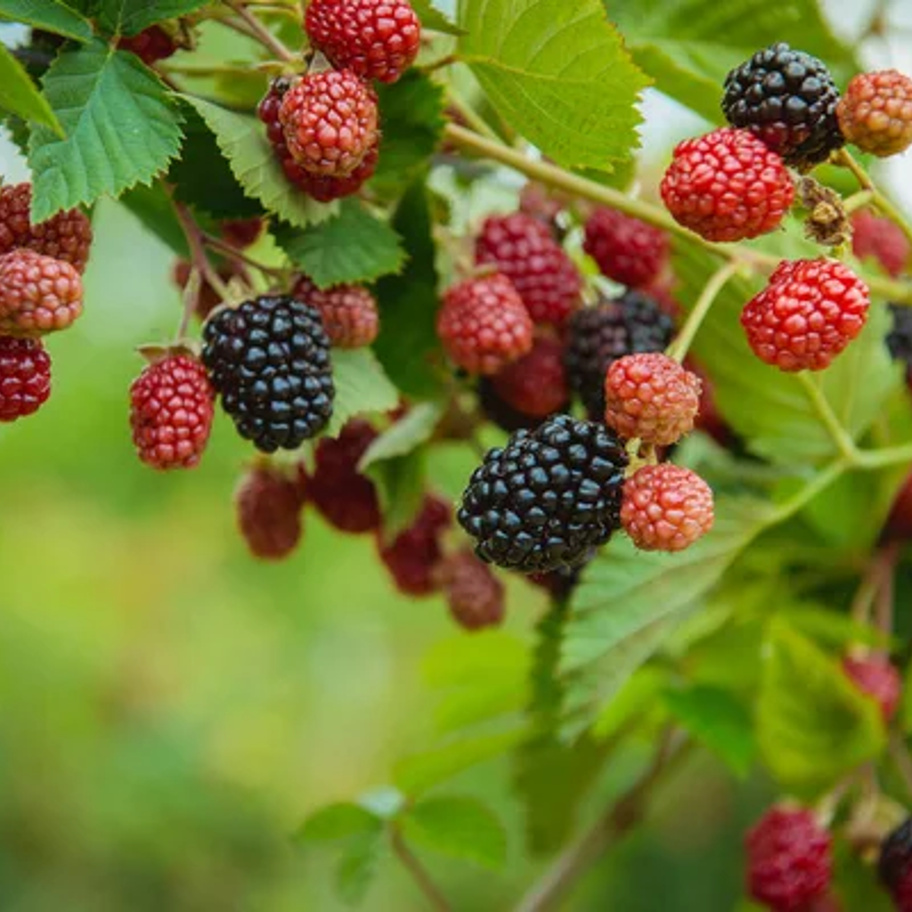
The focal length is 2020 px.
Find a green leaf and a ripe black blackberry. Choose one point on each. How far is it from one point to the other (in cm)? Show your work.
Green leaf: at (641, 607), depth ~ 34.6 cm
Ripe black blackberry: at (546, 495), depth ~ 27.6 cm
Gap in the image plane ~ 3.1 cm
Depth gap = 34.6 - 27.6 = 7.0 cm
Straight-line distance = sqrt(gap in the image plane**2 + depth gap**2) = sqrt(3.1**2 + 7.0**2) = 7.7 cm
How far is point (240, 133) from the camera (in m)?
0.294
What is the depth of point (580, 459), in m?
0.281
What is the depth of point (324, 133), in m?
0.278
